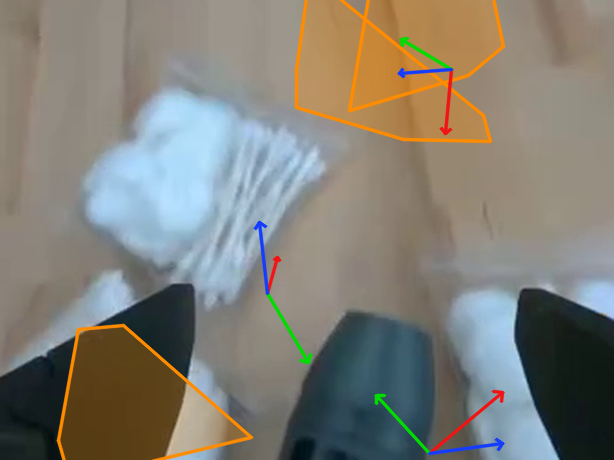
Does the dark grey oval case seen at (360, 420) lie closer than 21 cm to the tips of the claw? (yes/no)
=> yes
